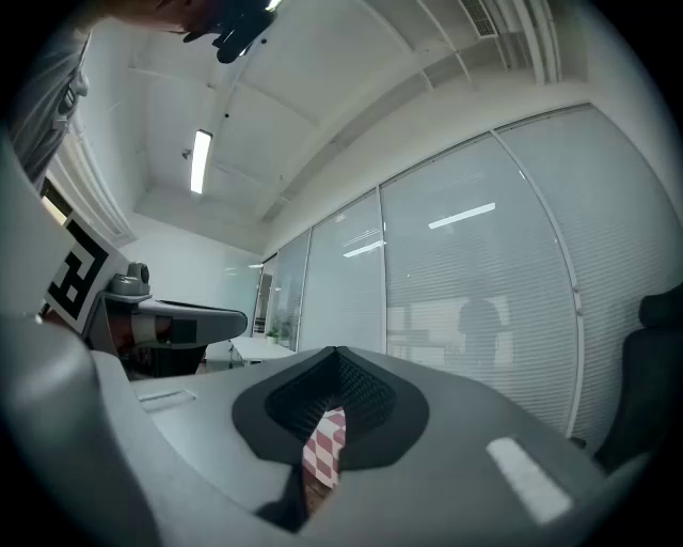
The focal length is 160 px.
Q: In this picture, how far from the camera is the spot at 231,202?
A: ~9.9 ft
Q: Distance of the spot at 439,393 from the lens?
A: ~0.2 ft
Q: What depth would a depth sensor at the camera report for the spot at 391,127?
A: ~4.7 ft
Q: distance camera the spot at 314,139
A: ~5.8 ft
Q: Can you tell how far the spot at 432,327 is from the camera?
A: ~2.6 ft
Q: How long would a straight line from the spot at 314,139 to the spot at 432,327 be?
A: ~8.0 ft
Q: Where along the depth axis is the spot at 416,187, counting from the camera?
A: ~3.6 ft
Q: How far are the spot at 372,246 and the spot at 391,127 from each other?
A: ~4.8 ft
